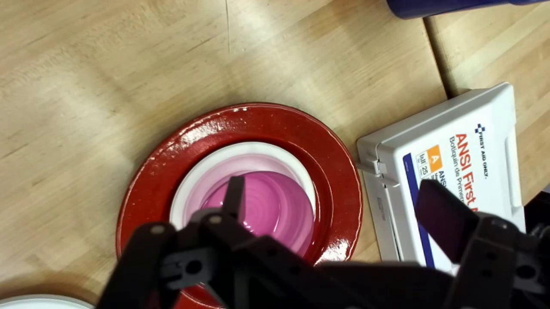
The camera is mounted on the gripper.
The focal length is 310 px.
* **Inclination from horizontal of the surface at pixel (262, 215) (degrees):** 1
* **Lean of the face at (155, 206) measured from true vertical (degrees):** 77
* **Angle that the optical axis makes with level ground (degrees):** 66
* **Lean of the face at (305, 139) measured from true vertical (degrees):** 72
